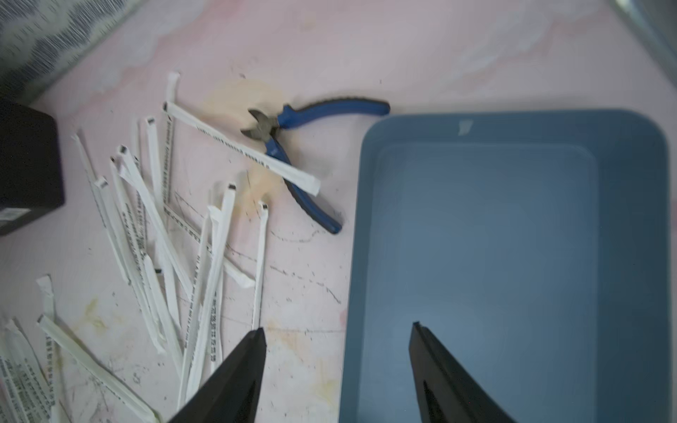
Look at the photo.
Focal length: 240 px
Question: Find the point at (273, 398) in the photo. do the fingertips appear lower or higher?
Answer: higher

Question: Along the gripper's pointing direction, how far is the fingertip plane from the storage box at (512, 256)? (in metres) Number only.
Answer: 0.095

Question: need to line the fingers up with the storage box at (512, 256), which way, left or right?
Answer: right

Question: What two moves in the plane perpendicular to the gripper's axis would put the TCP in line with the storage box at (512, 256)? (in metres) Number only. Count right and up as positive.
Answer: 0.144, -0.031

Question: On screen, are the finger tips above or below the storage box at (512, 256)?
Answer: below

